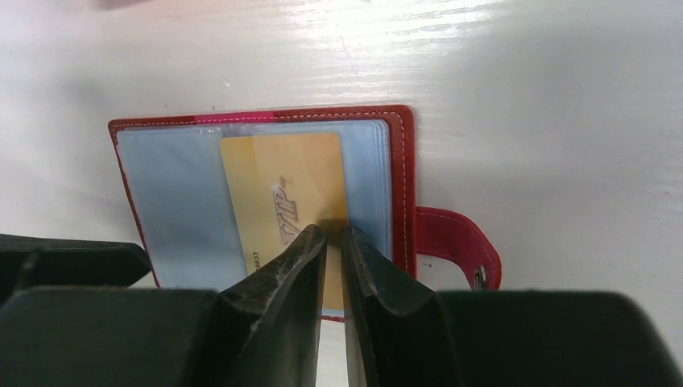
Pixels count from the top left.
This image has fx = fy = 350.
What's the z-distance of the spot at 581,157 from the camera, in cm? 11.8cm from the camera.
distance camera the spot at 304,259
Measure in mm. 102mm, roughly.
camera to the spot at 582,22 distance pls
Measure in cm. About 10.6cm.
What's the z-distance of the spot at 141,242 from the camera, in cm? The spot at 141,242 sits about 21.2cm away.
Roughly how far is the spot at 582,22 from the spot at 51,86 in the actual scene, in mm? It's about 253mm.
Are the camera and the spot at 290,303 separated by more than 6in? No.
